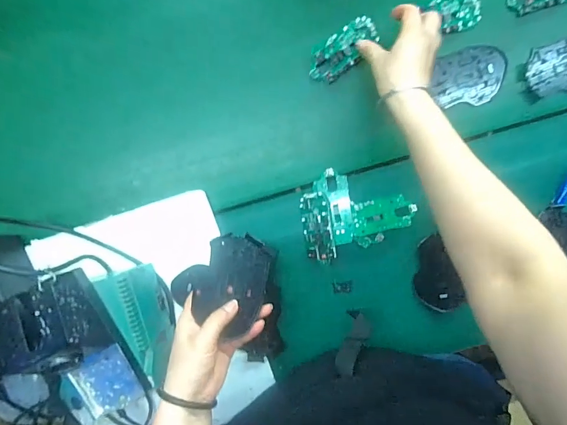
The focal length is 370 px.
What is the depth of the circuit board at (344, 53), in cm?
48.2
